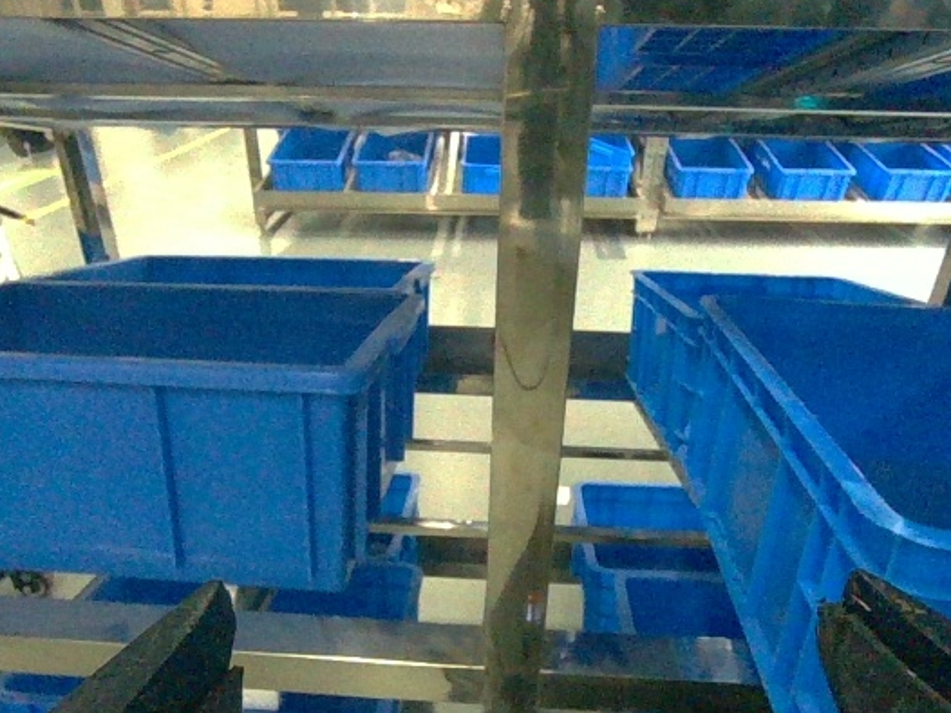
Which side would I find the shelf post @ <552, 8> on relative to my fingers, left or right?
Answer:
Right for the shelf post @ <552, 8>.
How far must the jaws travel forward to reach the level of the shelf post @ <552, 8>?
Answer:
Estimated 25.9 cm.
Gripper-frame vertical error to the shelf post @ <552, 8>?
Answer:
6.7 cm up in the tool frame.
